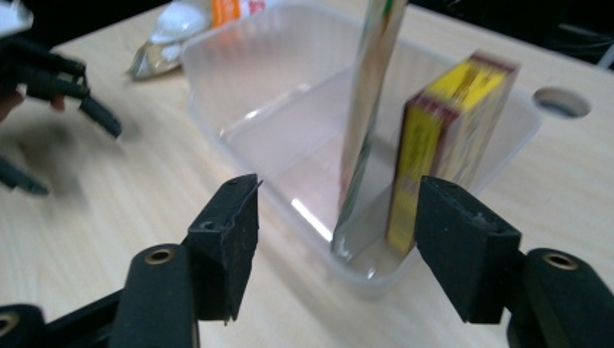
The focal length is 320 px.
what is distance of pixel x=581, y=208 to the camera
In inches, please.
~9.4 inches
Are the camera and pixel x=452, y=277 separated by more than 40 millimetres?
yep
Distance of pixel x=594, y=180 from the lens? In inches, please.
~9.9 inches
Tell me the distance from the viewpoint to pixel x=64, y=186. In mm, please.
~289 millimetres
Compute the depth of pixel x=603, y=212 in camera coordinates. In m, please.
~0.235 metres
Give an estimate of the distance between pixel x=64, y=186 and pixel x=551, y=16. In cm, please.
~168.4 centimetres
